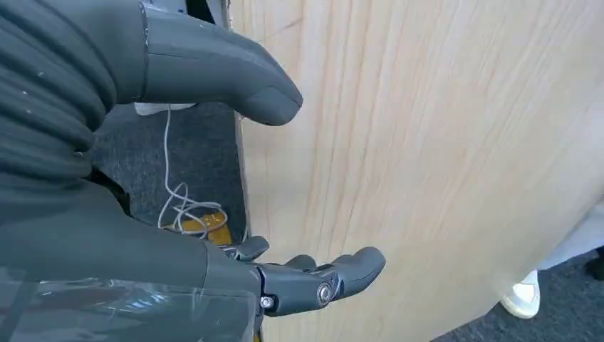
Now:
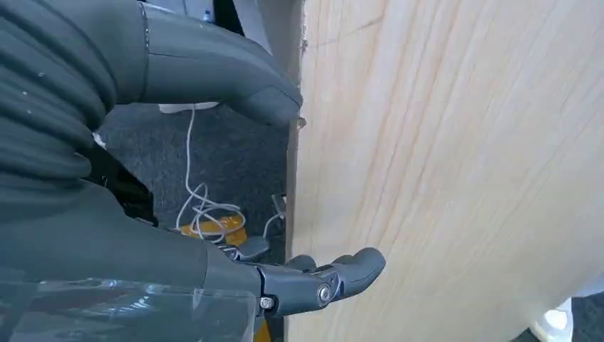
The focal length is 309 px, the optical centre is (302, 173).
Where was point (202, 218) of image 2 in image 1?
[184, 217]
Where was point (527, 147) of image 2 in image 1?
[461, 129]
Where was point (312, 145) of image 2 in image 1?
[255, 134]
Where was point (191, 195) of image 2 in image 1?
[172, 195]
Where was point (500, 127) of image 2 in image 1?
[431, 111]
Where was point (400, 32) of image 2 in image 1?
[320, 30]
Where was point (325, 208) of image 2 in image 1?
[276, 191]
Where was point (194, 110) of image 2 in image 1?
[170, 111]
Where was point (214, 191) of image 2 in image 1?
[194, 190]
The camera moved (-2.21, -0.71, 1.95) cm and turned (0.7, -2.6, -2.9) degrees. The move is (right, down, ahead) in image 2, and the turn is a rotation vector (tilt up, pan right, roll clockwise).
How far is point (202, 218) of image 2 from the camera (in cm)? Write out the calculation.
Match in image 1: (184, 217)
Lens distortion: small
With the camera's turn undone = (184, 217) rotated by (-0.7, 2.6, 2.9) degrees = (197, 215)
Disparity in x = 197 - 202 = -5 px, too small to triangulate
Depth ~ 93.1 cm
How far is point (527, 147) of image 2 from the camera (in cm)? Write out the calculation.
Match in image 1: (461, 129)
Lens distortion: small
With the camera's turn undone = (461, 129) rotated by (-0.7, 2.6, 2.9) degrees = (481, 140)
Disparity in x = 481 - 527 = -46 px
Pixels from centre = 481 - 302 = 179 px
Depth = (focal length * move right - pixels from centre * move ahead) / disparity = (309 * (-2.21) - 179 * 1.95) / (-46) = (-682.89 - 349.05) / (-46) = -1031.94 / (-46) = 22.4 cm
